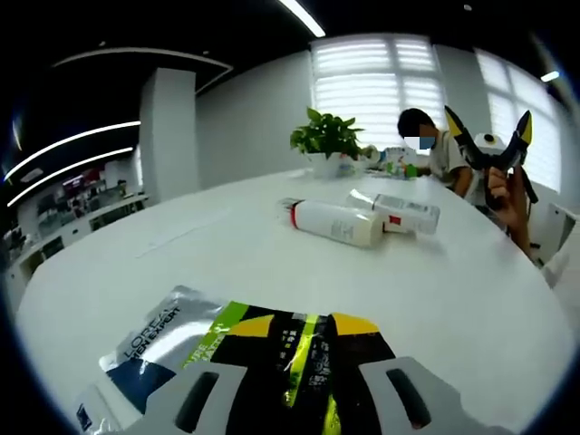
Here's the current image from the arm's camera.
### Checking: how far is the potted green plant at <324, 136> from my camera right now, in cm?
Roughly 83.5 cm.

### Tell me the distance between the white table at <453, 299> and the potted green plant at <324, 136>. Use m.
Around 0.877 m.

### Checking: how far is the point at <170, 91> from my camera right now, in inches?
Roughly 71.2 in.

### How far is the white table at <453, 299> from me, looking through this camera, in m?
Somewhere near 0.113 m.

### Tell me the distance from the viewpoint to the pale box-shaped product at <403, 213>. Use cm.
Its depth is about 19.9 cm.

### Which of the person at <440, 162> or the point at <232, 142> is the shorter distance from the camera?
The person at <440, 162>.

